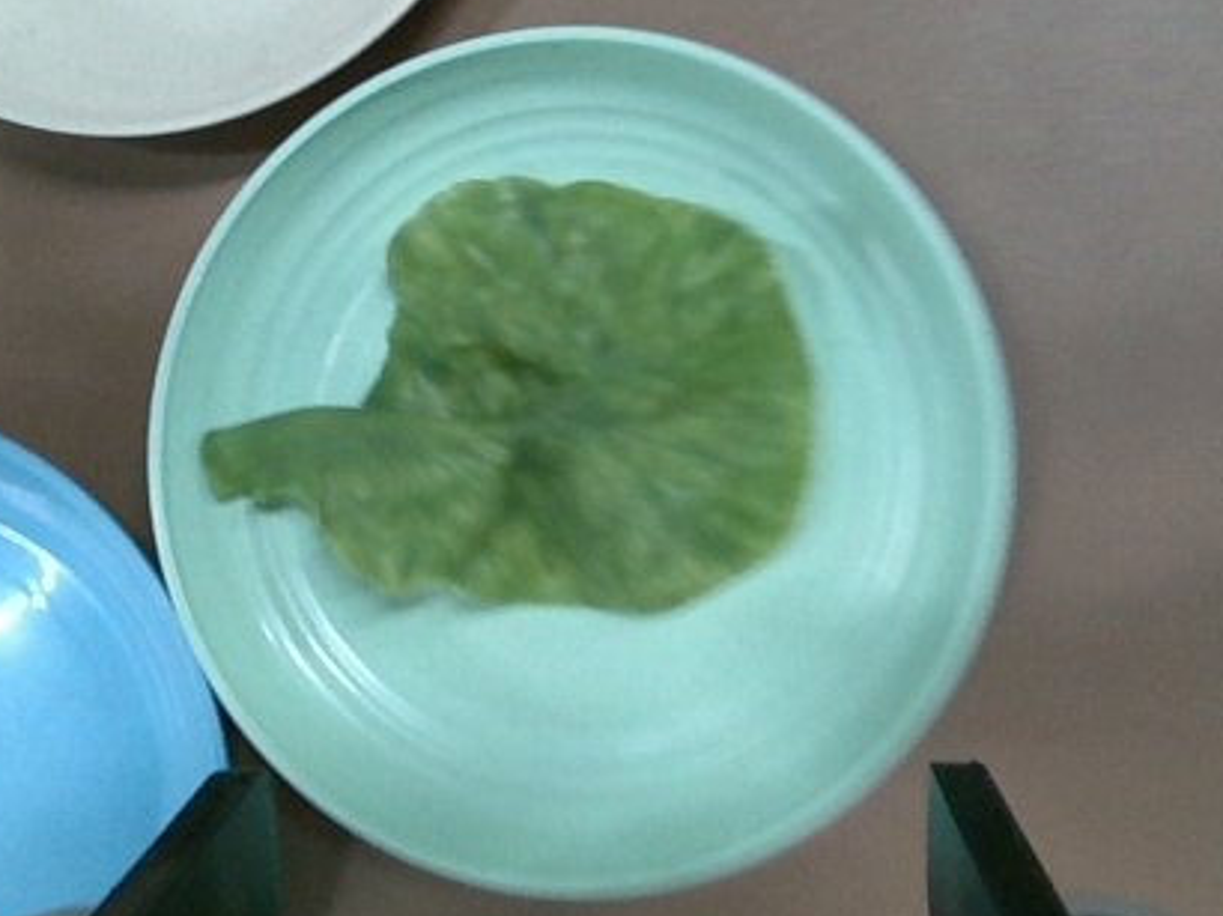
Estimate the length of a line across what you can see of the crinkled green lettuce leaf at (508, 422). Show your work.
Actual size ≈ 10.0 cm
Edges: (497, 602), (524, 179)
Size in the image = √((524 − 497)² + (602 − 179)²) = 424 px
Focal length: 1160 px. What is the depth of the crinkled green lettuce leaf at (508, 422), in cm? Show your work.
Distance from the camera = focal length × actual size / size in the image = 1160 × 10.0 / 424 = 27.4 cm
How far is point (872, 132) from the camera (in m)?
0.282
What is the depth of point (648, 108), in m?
0.269
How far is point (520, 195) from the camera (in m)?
0.276
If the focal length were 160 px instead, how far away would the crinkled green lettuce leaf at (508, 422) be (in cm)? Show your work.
Distance from the camera = focal length × actual size / size in the image = 160 × 10.0 / 424 = 3.8 cm
